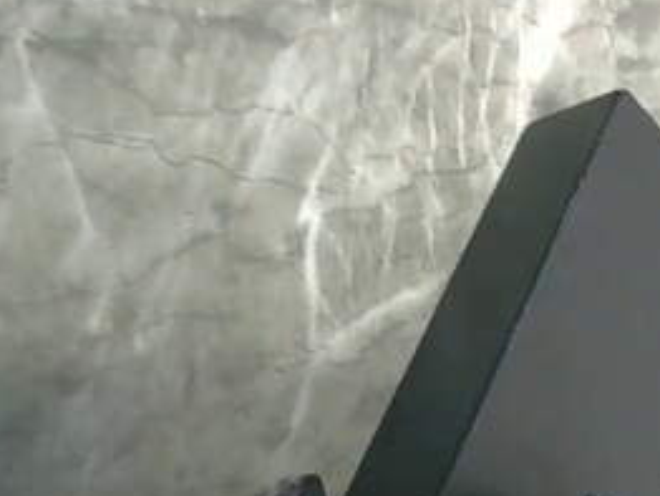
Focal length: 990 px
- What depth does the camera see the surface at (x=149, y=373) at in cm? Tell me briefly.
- The distance from the camera to the surface at (x=149, y=373) is 14.6 centimetres.
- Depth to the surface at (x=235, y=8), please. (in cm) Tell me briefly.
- The camera sees the surface at (x=235, y=8) at a depth of 16.4 centimetres.
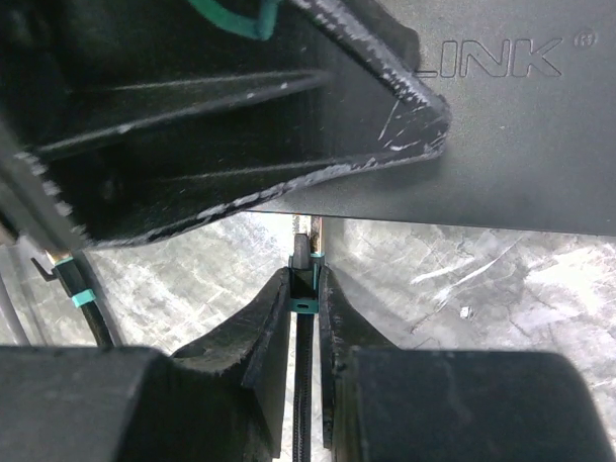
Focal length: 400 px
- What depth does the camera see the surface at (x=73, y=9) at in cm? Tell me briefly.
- The distance from the camera to the surface at (x=73, y=9) is 6.2 centimetres.
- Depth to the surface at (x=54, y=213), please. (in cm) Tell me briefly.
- The camera sees the surface at (x=54, y=213) at a depth of 6.8 centimetres.
